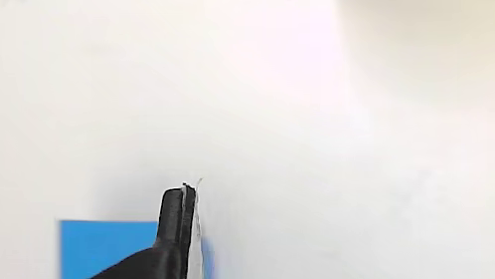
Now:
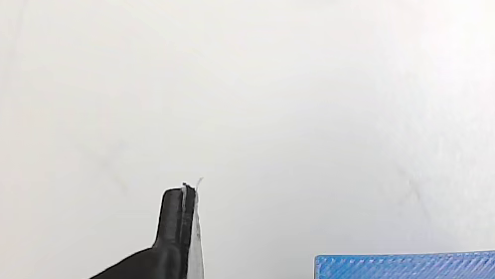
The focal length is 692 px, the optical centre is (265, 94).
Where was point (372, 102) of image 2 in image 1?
[110, 132]
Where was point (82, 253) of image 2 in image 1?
out of view
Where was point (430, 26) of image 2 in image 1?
[155, 76]
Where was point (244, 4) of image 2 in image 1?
[33, 67]
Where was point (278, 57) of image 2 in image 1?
[52, 103]
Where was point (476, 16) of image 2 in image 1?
[190, 66]
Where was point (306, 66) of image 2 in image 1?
[69, 109]
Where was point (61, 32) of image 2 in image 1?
out of view
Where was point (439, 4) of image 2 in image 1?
[163, 59]
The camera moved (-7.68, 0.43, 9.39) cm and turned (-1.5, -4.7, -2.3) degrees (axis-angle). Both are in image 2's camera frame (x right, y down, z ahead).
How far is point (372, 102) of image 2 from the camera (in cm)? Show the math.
Same point in image 1: (110, 132)
Lens distortion: small
Corrected for the turn = (110, 132) rotated by (1.5, 4.7, 2.3) degrees = (168, 108)
Parallax in x = 168 - 372 = -204 px
Pixels from centre = 168 - 265 = -97 px
Depth = (focal length · move right - pixels from centre · move ahead) / parallax = (692 · (-7.68) - (-97) · 9.39) / (-204) = (-5314.56 - (-910.83)) / (-204) = -4403.73 / (-204) = 21.6 cm
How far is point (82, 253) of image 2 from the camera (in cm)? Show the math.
Same point in image 1: out of view, so can't triangulate
Depth ≈ 19.9 cm
